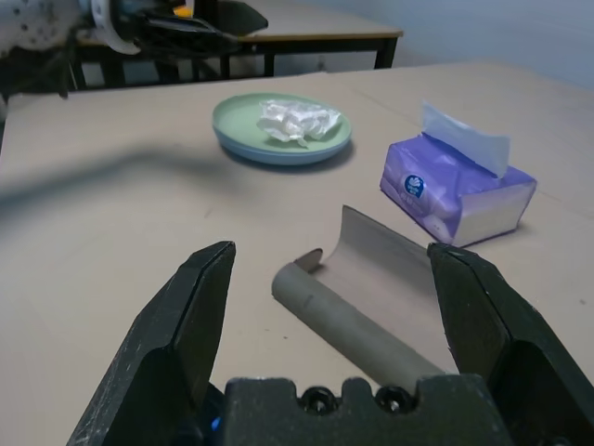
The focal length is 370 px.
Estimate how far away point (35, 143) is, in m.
0.45
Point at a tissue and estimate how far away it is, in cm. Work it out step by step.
Location: (288, 120)
Edge pixels: (260, 116), (331, 128)
Size in the image = √((331 − 260)² + (128 − 116)²) = 72 px
Real size ≈ 9.9 cm
Depth = focal length × real size ÷ size in the image = 370 × 9.9 ÷ 72 = 50.9 cm
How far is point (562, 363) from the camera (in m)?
0.07
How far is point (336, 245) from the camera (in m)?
0.34
